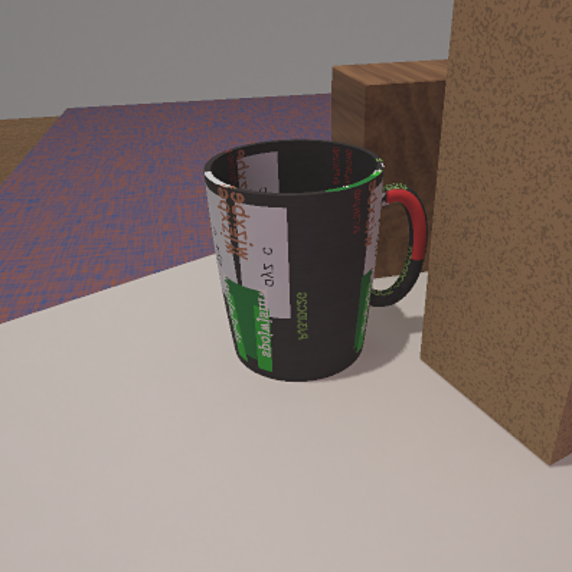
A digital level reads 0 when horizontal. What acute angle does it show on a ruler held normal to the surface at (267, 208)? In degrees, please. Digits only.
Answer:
1
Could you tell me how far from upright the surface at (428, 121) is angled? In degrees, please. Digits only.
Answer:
0
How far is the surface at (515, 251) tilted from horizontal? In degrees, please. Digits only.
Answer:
90
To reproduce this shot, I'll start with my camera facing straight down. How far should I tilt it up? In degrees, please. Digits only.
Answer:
60
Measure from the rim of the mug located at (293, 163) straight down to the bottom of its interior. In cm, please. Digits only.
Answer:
10.4
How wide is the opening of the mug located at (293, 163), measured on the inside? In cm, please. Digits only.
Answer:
8.3
